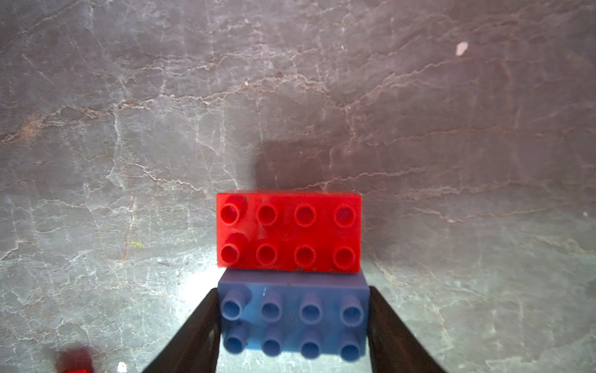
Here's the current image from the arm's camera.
How long is the red brick at (288,232) in reality in millimeters?
~63 mm
Give the 3D distance separating the blue lego brick at (291,326) and the red brick at (288,232). Report lengths in millimeters.
~36 mm
